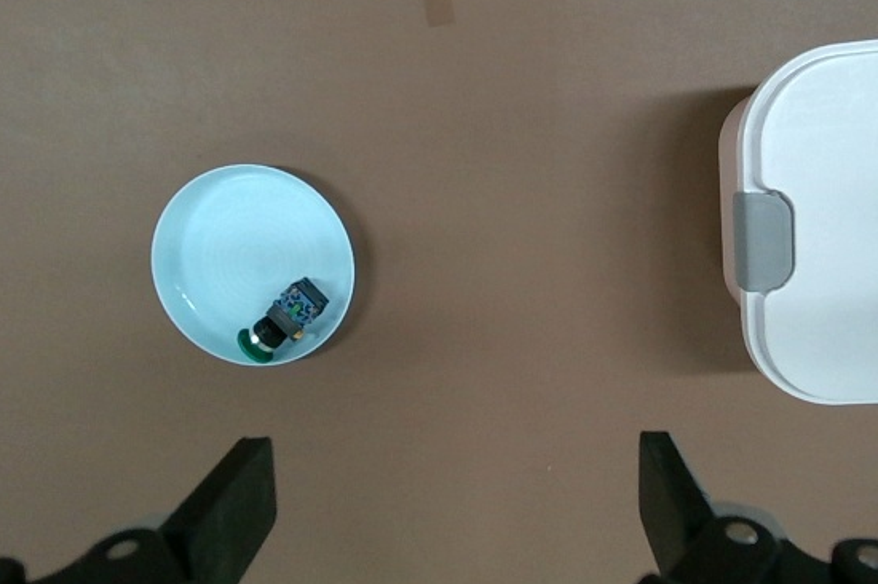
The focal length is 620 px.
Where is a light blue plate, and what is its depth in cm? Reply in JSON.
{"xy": [248, 230], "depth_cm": 56.5}
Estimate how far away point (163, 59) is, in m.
0.55
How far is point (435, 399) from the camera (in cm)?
58.1
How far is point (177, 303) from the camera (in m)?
0.57
